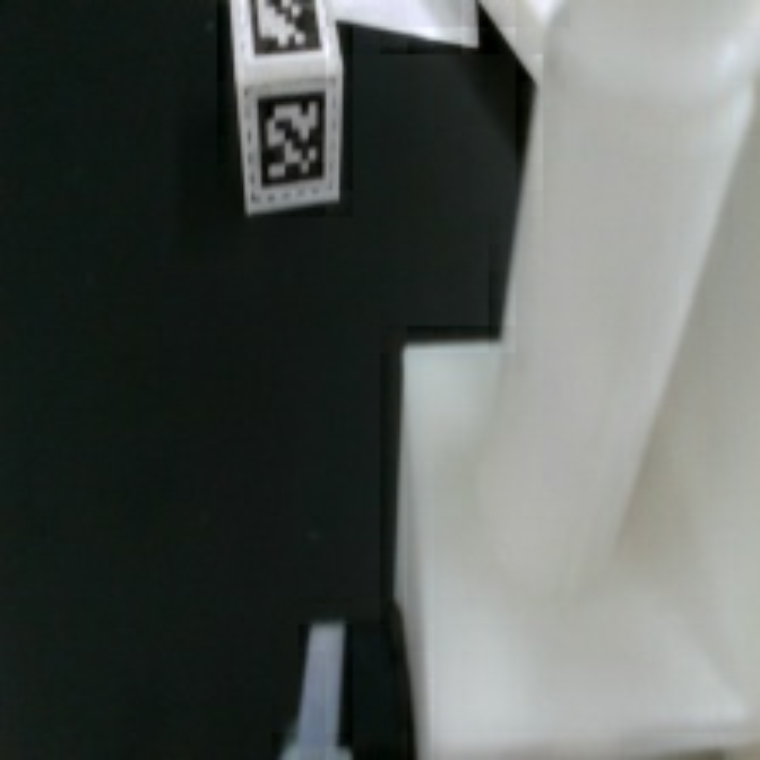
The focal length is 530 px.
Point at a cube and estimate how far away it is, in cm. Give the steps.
Position in the image: (290, 66)
Edge pixels: (240, 107), (342, 100)
Span in pixels = sqrt((342 - 240)**2 + (107 - 100)**2) = 102 px
Physical span ~ 2.9 cm
Depth = focal length * physical span / span in pixels = 530 * 2.9 / 102 = 15.1 cm
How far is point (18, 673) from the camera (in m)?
0.121
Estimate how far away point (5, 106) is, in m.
0.178
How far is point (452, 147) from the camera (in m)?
0.195
